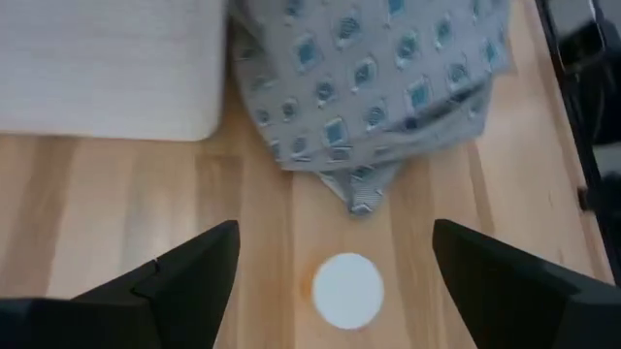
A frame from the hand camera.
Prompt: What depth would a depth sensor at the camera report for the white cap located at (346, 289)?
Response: 0.208 meters

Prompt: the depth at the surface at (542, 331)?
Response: 0.063 meters

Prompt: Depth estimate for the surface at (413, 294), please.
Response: 0.281 meters

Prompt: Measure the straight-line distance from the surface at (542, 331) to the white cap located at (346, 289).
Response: 0.153 meters

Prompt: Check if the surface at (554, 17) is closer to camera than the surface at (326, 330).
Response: Nope

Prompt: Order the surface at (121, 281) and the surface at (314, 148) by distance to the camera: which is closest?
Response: The surface at (121, 281)

